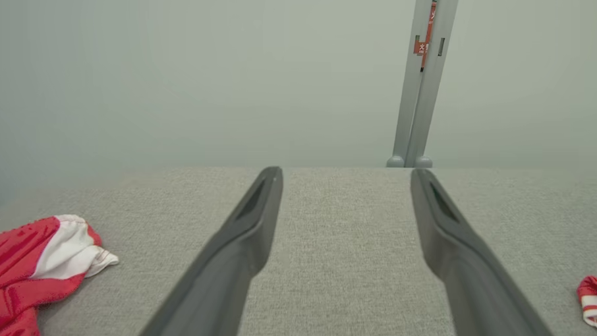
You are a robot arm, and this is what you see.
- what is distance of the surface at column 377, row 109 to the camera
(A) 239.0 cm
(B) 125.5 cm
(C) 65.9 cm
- C
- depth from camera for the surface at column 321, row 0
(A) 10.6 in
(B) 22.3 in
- B
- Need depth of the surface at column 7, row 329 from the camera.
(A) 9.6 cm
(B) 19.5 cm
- B
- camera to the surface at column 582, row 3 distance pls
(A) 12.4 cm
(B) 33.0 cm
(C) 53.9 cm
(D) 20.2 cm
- C
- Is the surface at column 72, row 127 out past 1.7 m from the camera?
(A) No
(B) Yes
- A
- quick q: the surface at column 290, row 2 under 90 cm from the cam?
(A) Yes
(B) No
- A
